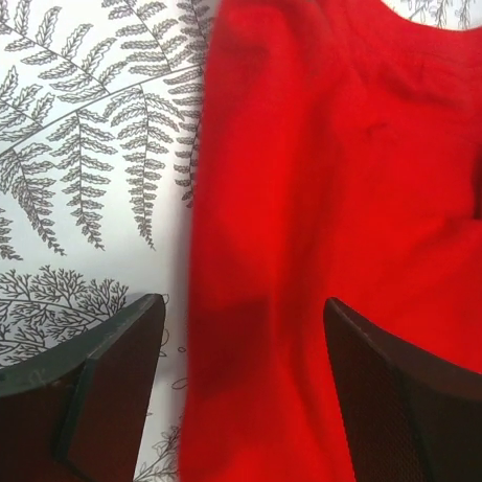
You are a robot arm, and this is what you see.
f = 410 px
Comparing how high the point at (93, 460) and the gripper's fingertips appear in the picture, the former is lower.
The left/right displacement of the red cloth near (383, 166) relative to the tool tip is 0.069 m to the right.
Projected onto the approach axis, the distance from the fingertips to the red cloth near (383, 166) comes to 0.079 m.
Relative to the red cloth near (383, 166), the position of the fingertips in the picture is lower.
